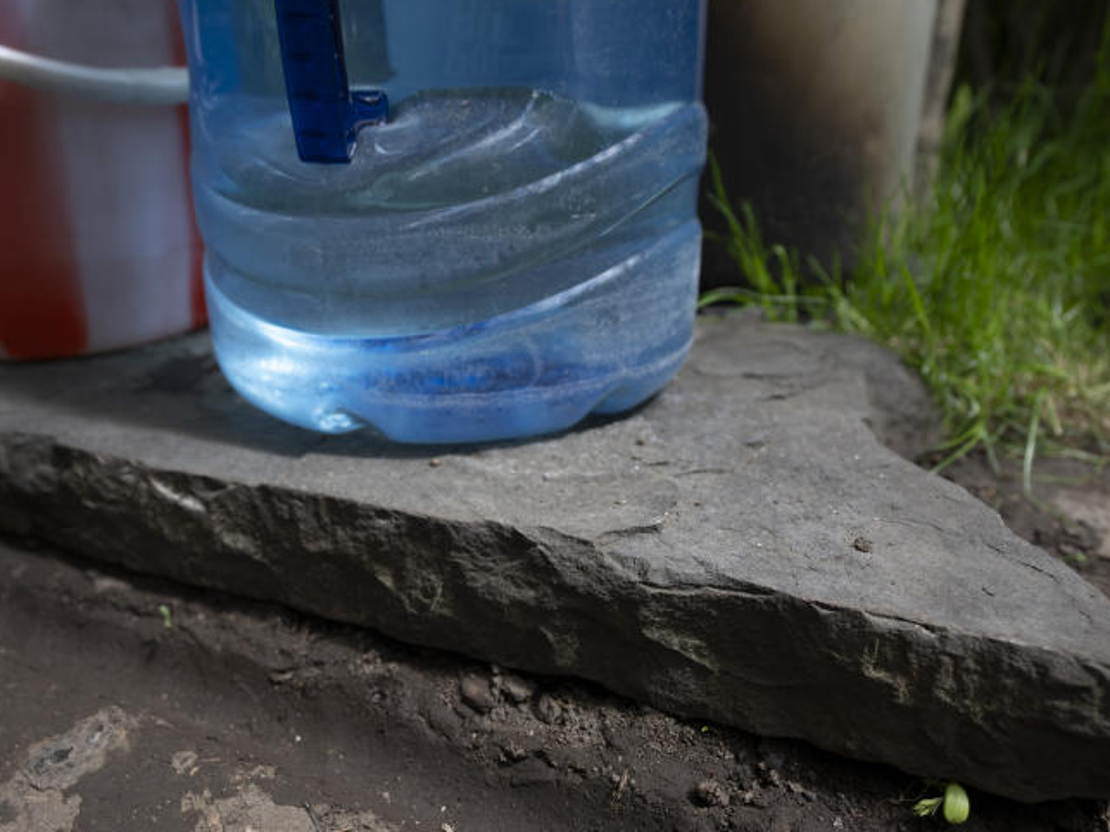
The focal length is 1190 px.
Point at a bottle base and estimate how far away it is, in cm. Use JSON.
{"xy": [479, 359], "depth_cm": 58.2}
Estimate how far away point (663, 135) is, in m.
0.593
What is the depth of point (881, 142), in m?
0.815
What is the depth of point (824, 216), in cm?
82.9
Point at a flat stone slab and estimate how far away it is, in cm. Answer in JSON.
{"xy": [620, 554], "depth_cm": 51.1}
